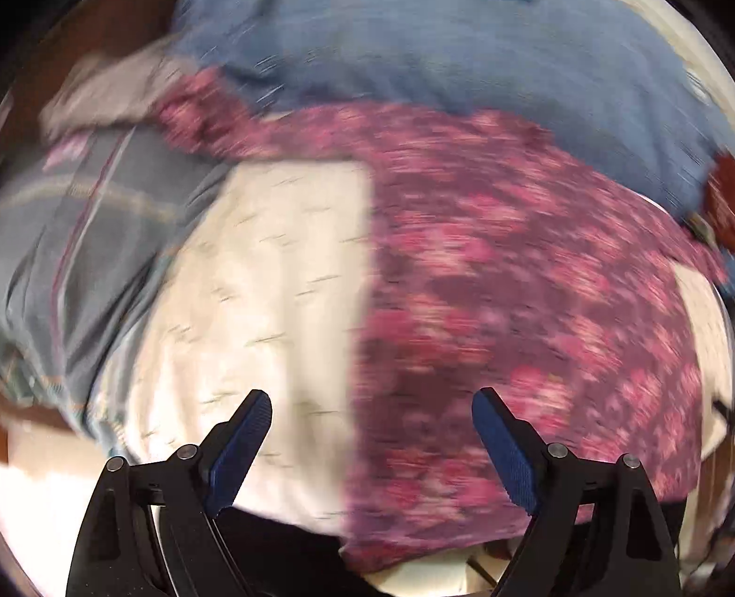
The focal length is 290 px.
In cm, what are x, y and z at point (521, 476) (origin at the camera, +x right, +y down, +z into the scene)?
(4.3, 4.9, 6.1)

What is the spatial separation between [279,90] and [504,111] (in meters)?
0.39

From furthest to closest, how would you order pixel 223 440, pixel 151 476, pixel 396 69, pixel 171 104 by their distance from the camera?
pixel 396 69 → pixel 171 104 → pixel 223 440 → pixel 151 476

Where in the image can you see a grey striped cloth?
(77, 228)

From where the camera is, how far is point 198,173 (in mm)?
260

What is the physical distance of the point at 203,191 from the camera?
0.27 metres

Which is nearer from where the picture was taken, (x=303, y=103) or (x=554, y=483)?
(x=554, y=483)

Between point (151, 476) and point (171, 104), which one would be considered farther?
point (171, 104)

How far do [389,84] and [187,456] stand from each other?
20.64 inches

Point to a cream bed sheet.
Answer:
(274,274)

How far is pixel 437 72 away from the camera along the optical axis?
1.215ft

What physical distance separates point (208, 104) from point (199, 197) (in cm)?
14.2

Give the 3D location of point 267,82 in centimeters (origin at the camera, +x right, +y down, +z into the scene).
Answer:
(-16.1, -35.3, 35.0)

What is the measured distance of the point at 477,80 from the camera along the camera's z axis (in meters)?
0.37

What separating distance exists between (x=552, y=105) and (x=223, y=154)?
0.57m

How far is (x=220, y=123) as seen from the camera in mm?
282

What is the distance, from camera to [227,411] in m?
0.18

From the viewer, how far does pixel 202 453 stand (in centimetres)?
6.4

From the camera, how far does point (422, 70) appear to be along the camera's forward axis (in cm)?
37.0
